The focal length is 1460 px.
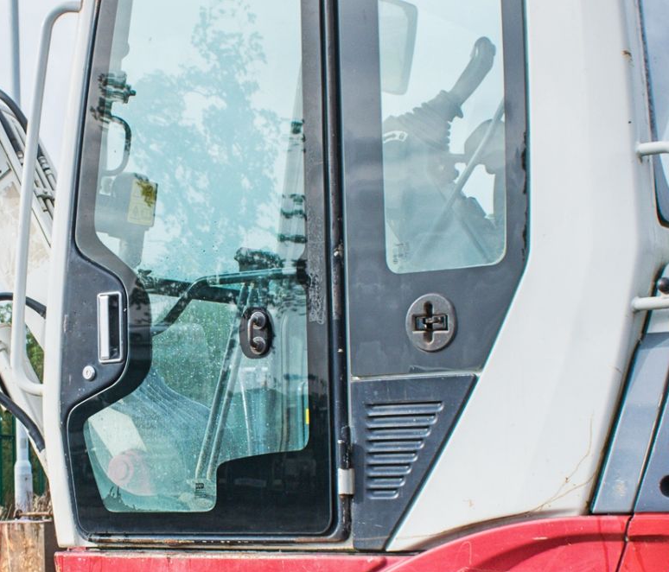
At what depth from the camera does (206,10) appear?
397 centimetres

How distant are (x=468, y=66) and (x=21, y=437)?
42.2 ft

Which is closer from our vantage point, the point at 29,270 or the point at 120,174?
the point at 120,174

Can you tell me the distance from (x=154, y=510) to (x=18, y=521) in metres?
10.3

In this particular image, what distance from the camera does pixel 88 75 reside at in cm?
408

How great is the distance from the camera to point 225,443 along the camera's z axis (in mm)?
3730

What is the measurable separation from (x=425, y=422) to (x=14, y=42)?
16587mm

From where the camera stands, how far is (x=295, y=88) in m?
3.77

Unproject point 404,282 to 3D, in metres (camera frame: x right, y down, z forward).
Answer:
(0.16, -0.01, 3.51)

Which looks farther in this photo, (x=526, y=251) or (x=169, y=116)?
(x=169, y=116)

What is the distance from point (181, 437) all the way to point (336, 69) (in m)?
1.03

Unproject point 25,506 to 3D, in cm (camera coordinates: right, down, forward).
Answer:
(-328, 234, 1523)

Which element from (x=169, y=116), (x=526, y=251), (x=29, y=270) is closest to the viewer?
(x=526, y=251)

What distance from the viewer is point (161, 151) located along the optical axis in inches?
155

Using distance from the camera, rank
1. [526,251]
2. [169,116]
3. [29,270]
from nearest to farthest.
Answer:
[526,251]
[169,116]
[29,270]

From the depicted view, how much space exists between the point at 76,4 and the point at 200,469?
1384 millimetres

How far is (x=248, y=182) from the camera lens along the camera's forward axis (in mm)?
3797

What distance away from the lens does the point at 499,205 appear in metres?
3.43

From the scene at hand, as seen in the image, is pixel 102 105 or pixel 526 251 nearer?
pixel 526 251

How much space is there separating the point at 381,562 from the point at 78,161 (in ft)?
4.72

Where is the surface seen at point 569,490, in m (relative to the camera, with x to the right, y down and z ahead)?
(0.51, 0.45, 3.25)

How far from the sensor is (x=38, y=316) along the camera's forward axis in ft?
15.3

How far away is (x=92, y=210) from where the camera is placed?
4010 mm
